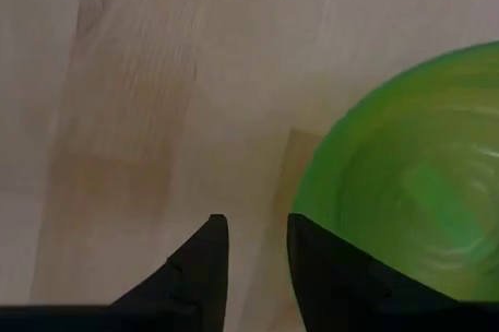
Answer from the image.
<question>How far are the pincers' tips from the lime green bowl at (444, 186)? Report lengths in mm. Answer in a sentence.</question>
<answer>Distance from the claw tips to the lime green bowl at (444, 186) is estimated at 90 mm.</answer>
